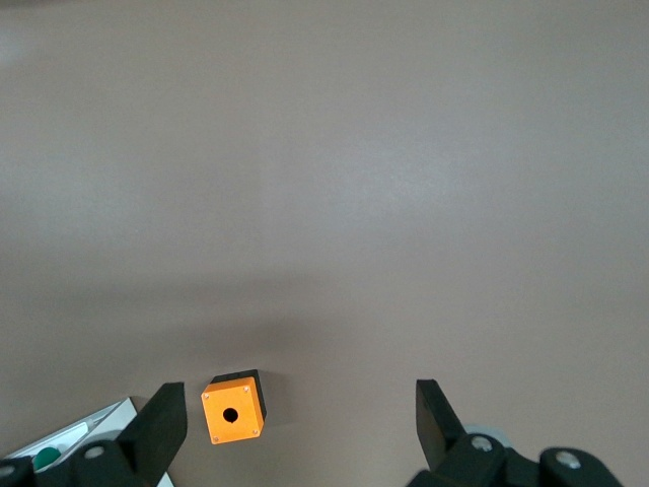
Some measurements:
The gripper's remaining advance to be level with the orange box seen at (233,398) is 14.7 inches.
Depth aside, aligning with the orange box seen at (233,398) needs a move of 4.7 inches left and 8.0 inches down.
